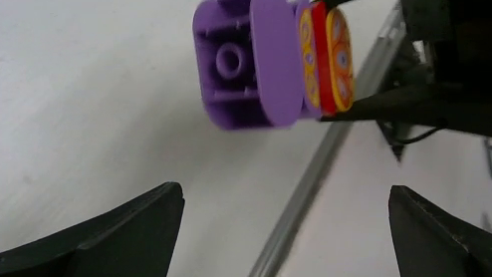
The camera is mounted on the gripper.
Report the depth value at the purple lego located at (246, 31). In cm, please. Round it.
=> 16
Please check if the fingers are aligned to the purple lego located at (246, 31) within 2cm.
=> no
